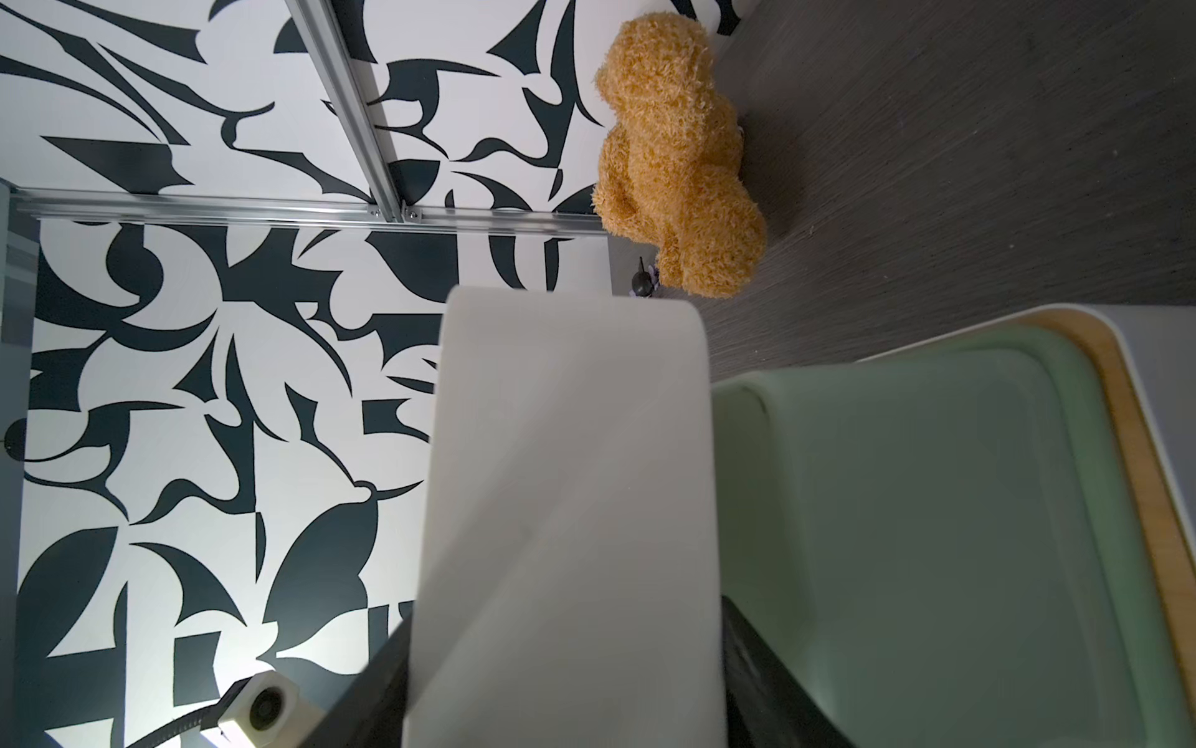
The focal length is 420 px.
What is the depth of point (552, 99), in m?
0.54
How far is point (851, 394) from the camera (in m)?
0.11
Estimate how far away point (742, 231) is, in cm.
32.9
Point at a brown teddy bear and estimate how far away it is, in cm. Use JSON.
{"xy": [670, 196], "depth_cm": 40.4}
